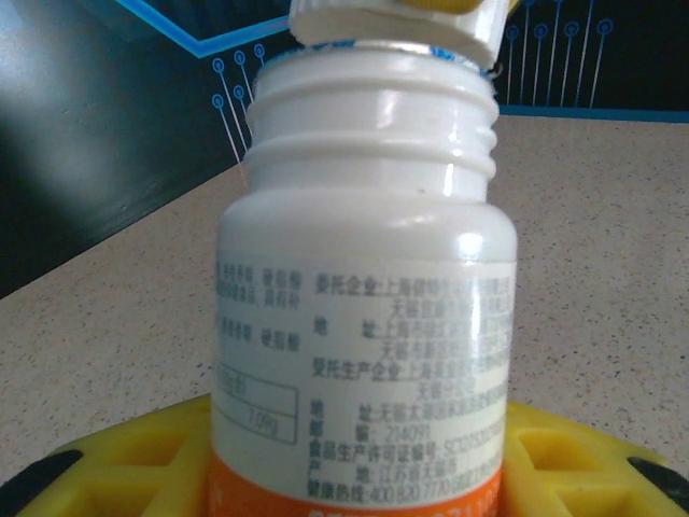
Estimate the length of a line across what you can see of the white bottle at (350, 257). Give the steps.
Actual size ≈ 4.1 cm
Edges: (216, 253), (515, 263)
Size in the image = √((515 − 216)² + (263 − 253)²) = 299 px
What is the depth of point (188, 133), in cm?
51.8
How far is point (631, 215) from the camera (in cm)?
33.8
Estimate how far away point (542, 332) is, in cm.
25.7
